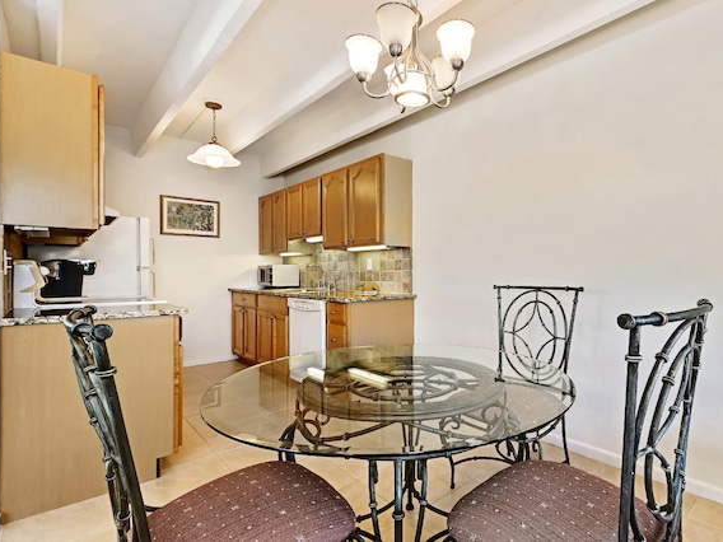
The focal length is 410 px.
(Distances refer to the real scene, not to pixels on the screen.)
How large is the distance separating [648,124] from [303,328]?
287cm

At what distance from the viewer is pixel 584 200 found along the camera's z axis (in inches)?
92.6

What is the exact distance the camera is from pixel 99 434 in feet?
2.91

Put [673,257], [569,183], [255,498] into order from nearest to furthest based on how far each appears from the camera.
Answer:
[255,498], [673,257], [569,183]

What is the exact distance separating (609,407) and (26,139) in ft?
10.6

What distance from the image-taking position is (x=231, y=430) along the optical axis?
1209 millimetres

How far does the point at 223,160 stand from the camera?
354 centimetres

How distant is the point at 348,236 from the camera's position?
374cm

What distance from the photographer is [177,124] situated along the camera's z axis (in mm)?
4195

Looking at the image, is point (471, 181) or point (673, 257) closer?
point (673, 257)

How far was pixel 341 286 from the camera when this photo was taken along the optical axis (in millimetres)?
4459

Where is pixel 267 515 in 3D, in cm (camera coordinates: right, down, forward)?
(-24, 62, 105)

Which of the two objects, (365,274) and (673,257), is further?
(365,274)

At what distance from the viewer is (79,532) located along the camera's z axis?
1.75 m

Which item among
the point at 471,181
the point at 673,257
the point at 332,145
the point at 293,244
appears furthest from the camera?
the point at 293,244

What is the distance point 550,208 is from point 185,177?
3.91 metres

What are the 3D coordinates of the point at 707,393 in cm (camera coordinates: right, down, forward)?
(164, 58, 191)

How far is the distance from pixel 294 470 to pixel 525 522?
0.66m

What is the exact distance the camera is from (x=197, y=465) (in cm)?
232

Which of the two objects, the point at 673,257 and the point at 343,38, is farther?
the point at 343,38

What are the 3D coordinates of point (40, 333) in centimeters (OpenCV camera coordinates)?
(-144, 28, 188)

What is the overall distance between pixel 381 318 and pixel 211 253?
2.56 metres

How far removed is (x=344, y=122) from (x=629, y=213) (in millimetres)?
2494
